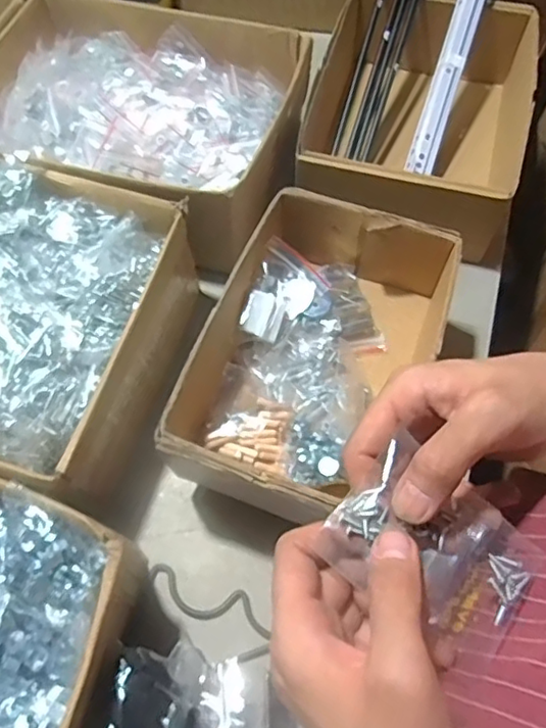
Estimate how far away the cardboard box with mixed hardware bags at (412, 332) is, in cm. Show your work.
Opposite edges: (386, 212), (241, 502)
Actual span: about 26.6 cm
Span in the image = sqrt((386 - 241)^2 + (502 - 212)^2) = 324 px
Focal length: about 600 px
Depth = focal length * actual span / span in the image = 600 * 26.6 / 324 = 49.3 cm
